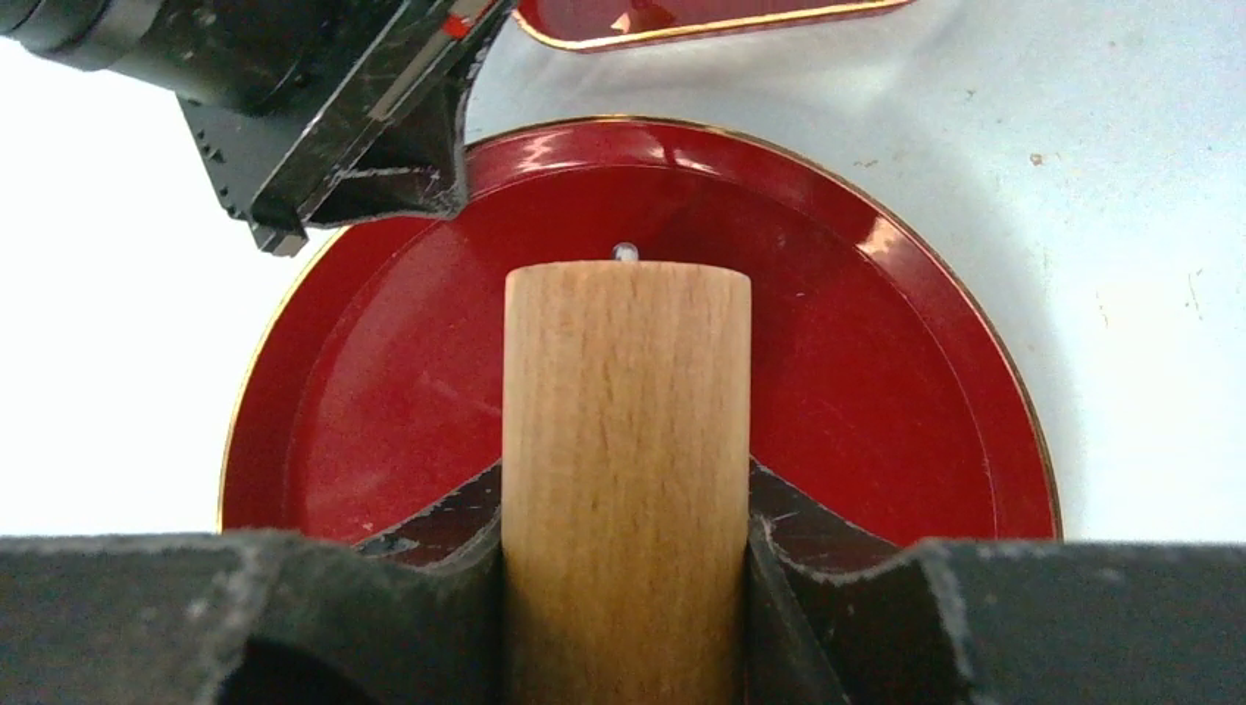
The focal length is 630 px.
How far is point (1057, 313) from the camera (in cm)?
22.1
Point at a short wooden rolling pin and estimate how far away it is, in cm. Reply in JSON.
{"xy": [625, 397], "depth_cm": 7.1}
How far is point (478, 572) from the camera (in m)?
0.07
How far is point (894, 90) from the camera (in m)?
0.23
